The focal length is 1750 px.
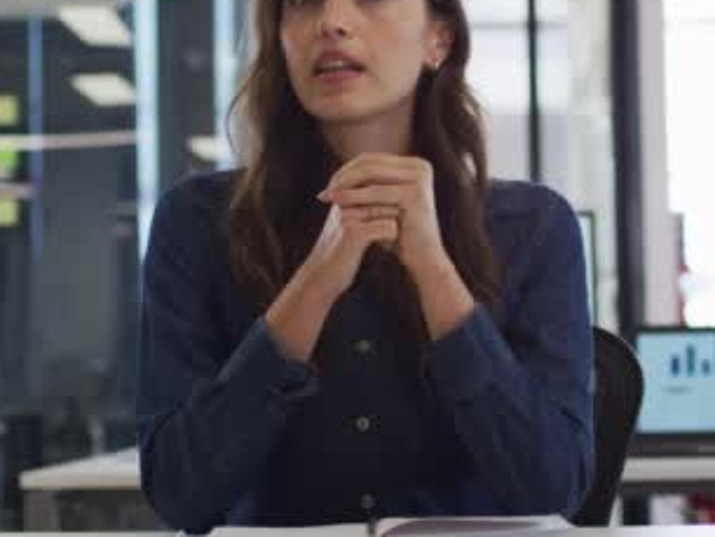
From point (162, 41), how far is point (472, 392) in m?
6.64

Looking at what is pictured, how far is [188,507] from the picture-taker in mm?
1912

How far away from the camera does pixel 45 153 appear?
808 cm

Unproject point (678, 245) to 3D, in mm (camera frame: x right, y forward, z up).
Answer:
(1094, 5939, 80)

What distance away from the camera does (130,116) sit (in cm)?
821

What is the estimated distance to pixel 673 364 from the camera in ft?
12.6

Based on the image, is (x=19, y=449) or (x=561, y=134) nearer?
(x=561, y=134)

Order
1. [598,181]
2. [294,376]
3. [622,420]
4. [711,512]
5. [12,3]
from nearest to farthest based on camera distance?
[294,376], [622,420], [711,512], [598,181], [12,3]

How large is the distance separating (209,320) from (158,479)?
206mm

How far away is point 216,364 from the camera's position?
2019 millimetres

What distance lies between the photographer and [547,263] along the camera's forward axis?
2.07 meters

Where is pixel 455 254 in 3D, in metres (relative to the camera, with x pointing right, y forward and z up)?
(0.12, 2.04, 0.02)

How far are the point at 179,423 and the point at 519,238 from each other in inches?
18.6

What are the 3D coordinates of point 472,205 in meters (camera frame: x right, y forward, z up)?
(0.14, 2.07, 0.07)

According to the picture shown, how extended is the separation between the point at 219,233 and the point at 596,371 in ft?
1.93

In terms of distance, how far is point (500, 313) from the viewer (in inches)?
80.6

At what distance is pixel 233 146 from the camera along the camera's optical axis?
2.22 metres

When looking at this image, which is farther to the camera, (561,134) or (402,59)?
(561,134)

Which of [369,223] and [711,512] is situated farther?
[711,512]

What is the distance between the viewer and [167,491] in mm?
1932

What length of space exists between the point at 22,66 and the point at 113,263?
101 cm

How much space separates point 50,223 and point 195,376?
6277 mm

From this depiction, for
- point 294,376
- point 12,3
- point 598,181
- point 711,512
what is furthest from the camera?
point 12,3
